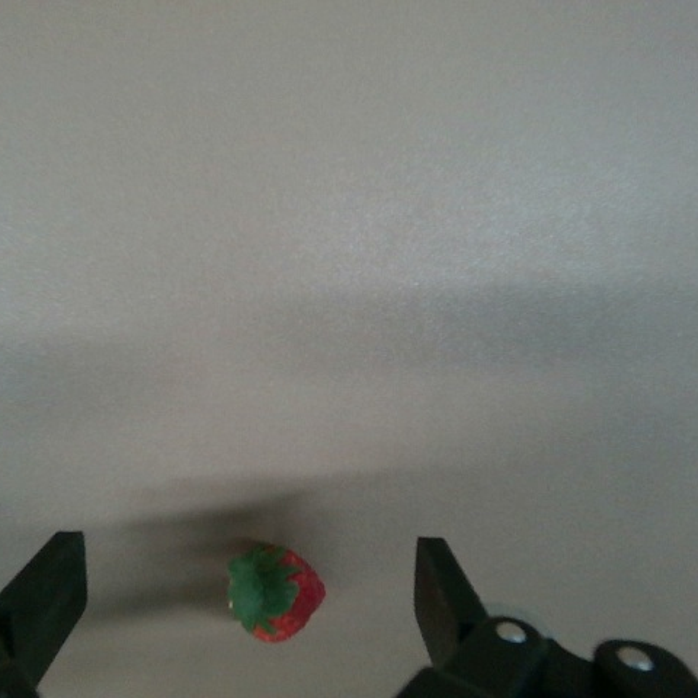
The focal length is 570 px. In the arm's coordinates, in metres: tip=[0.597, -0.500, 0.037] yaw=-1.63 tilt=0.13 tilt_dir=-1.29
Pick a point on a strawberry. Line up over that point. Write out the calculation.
Strawberry: at (277, 589)
Going straight down, the gripper lands at: (244, 522)
Gap right in the picture ≈ 0.009 m
Gap up in the picture ≈ -0.015 m
Picture right, in the arm's axes = (cos(yaw), sin(yaw)) = (cos(-1.63), sin(-1.63)) = (-0.059, -0.998)
Picture up, in the arm's axes = (-sin(yaw), cos(yaw)) = (0.998, -0.059)
Move = gap right · picture right + gap up · picture up = 0.009 · (-0.059, -0.998) + (-0.015) · (0.998, -0.059) = (-0.016, -0.008) m
Goal = tip + move = (0.597, -0.500) + (-0.016, -0.008) = (0.581, -0.508) m
Length of the move = √((-0.016)² + (-0.008)²) = 0.018 m
Lined up before moving (within 0.02 m)? 0.018 < 0.02, so yes
